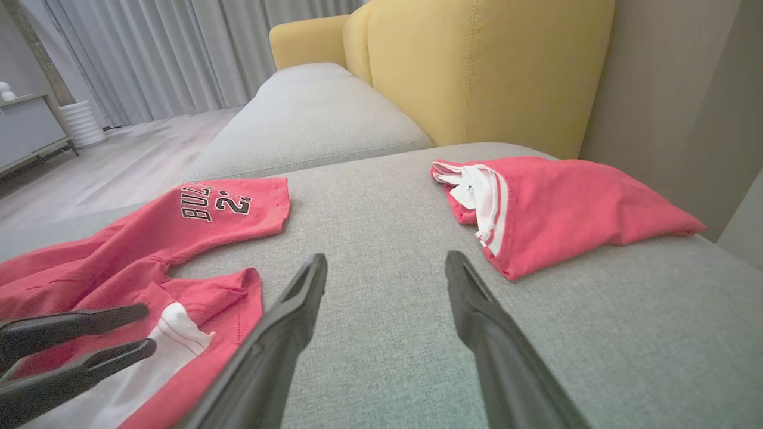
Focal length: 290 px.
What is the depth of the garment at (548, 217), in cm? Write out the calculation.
Physical size ≈ 21.5 cm
Opposite edges: (457, 220), (687, 213)
Apparent size = sqrt((687 - 457)^2 + (220 - 213)^2) = 230 px
Depth = focal length * physical size / apparent size = 290 * 21.5 / 230 = 27.1 cm
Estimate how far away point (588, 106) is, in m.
0.600
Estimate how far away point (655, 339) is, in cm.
17.6
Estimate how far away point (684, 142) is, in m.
0.469
